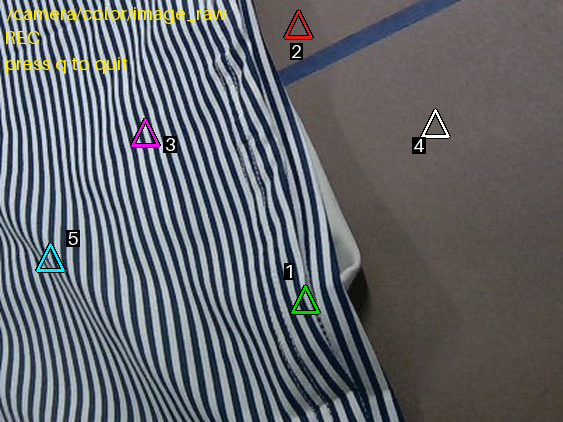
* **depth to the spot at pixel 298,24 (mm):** 332
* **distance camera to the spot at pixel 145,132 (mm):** 341
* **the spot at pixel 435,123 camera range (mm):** 288
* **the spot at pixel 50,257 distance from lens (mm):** 332
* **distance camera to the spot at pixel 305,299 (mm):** 261
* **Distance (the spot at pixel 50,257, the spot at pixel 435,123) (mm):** 202
